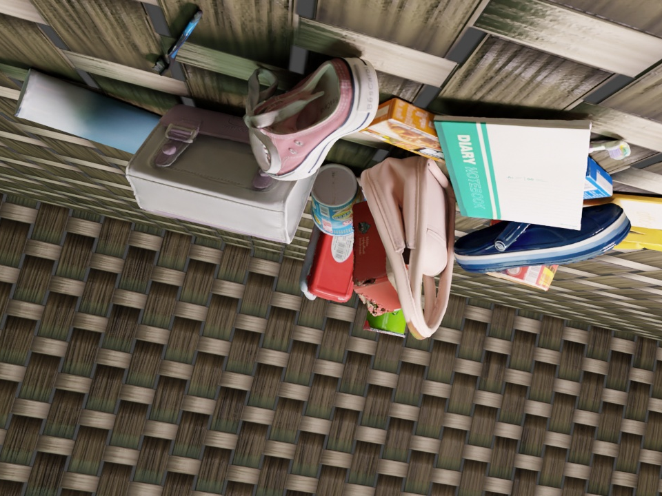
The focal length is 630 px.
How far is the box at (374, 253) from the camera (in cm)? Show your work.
Edge pixels: (353, 205), (385, 313)
Physical size across the line of sight: about 16.4 cm
Apparent size = sqrt((385 - 353)^2 + (313 - 205)^2) = 113 px
Distance = focal length * physical size / apparent size = 630 * 16.4 / 113 = 91.4 cm
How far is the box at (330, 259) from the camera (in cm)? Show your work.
Edge pixels: (316, 225), (316, 299)
Physical size across the line of sight: about 12.8 cm
Apparent size = 299 - 225 = 74 px
Distance = focal length * physical size / apparent size = 630 * 12.8 / 74 = 109.0 cm
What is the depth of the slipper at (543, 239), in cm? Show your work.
Edge pixels: (455, 256), (631, 226)
Physical size across the line of sight: about 24.2 cm
Apparent size = sqrt((631 - 455)^2 + (256 - 226)^2) = 179 px
Distance = focal length * physical size / apparent size = 630 * 24.2 / 179 = 85.2 cm
